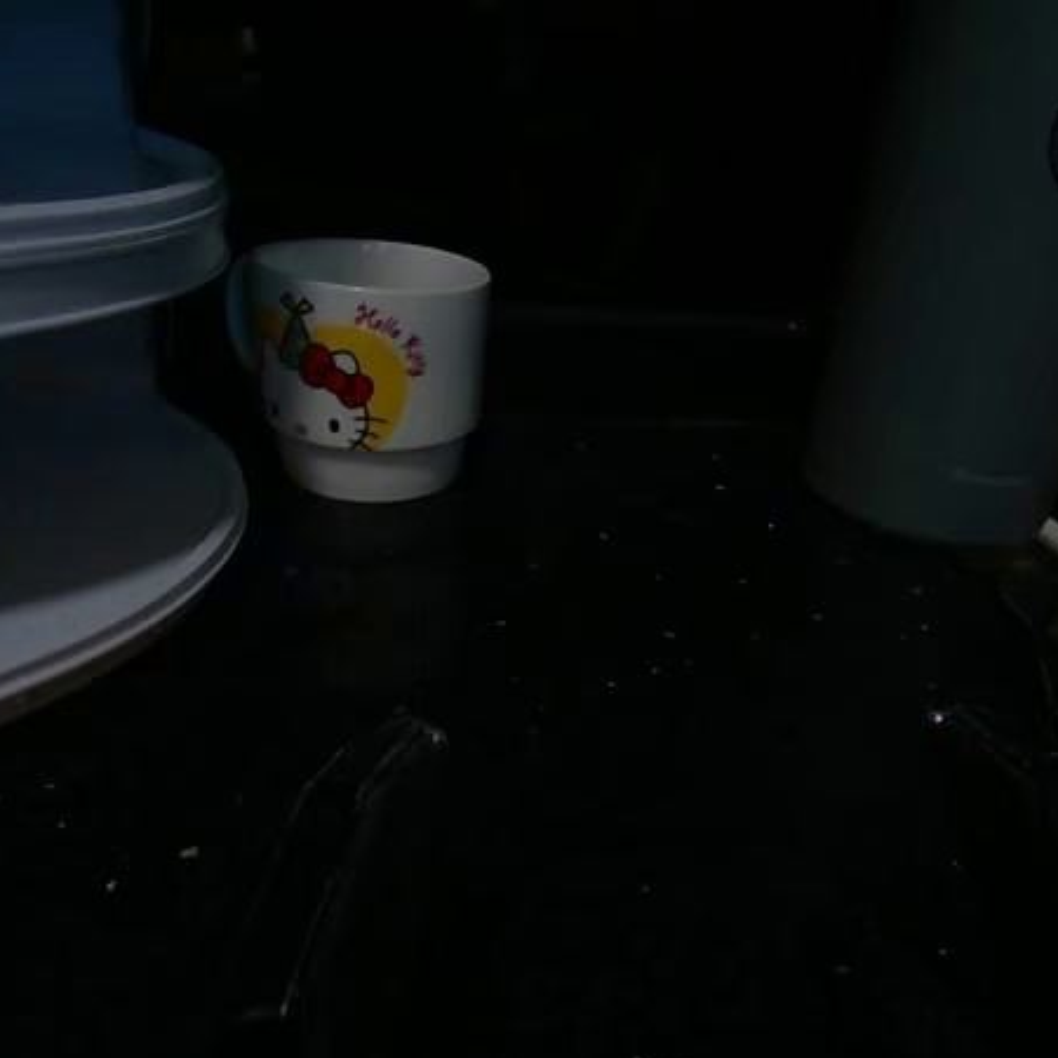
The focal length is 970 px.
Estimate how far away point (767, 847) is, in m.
0.230
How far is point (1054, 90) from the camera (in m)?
0.311
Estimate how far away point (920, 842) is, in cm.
23.9
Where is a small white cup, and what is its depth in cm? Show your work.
Location: (360, 335)
Edge pixels: (250, 370), (480, 370)
Apparent size = 480 - 250 = 230 px
True size: about 8.1 cm
Distance from the camera = focal length * true size / apparent size = 970 * 8.1 / 230 = 34.2 cm
